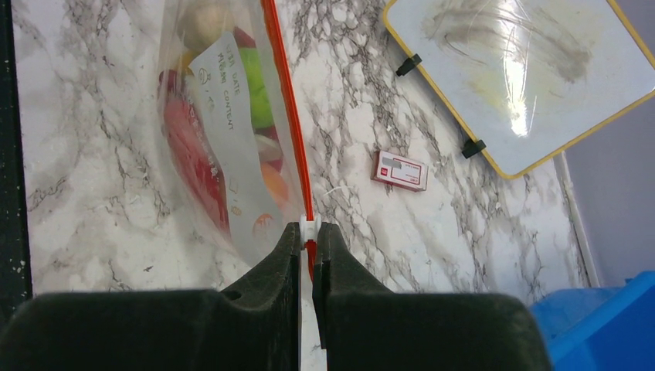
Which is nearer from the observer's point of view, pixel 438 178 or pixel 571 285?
pixel 438 178

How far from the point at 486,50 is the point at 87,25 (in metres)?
0.461

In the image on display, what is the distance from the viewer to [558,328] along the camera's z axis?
0.366 m

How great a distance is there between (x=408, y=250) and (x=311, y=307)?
406 mm

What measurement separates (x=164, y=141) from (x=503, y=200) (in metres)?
0.463

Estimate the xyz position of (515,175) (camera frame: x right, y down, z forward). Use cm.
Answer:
(25.9, -1.8, 46.4)

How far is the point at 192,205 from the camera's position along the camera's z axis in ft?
1.141

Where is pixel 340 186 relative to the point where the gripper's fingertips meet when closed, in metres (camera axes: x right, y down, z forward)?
(0.019, -0.020, 0.262)

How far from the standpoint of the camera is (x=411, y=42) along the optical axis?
0.445m

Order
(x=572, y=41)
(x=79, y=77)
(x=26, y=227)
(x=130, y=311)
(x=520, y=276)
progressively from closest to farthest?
(x=130, y=311) < (x=26, y=227) < (x=79, y=77) < (x=572, y=41) < (x=520, y=276)

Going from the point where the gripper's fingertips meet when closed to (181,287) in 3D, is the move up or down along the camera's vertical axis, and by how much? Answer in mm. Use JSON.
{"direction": "down", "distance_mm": 81}

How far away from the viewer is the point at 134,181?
1.100ft

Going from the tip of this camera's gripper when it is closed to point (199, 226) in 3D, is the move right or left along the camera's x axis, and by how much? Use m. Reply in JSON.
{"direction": "left", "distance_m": 0.129}

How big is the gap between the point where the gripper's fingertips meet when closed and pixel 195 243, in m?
0.239

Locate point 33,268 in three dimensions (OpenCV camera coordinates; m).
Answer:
(-0.264, 0.072, 0.295)

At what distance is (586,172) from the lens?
54.4 cm

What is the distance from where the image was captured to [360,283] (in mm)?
80

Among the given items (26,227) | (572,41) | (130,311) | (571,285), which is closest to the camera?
(130,311)

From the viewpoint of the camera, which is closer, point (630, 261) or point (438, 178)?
point (438, 178)

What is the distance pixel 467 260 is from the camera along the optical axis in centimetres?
45.7

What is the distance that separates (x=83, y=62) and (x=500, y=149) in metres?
0.507

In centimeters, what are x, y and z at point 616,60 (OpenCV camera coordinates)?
(34.3, -15.2, 39.6)

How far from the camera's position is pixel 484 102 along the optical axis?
0.446 m

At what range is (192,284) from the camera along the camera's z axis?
33.7 centimetres

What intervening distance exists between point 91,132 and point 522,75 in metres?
0.502

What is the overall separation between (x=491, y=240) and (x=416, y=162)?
6.50 inches
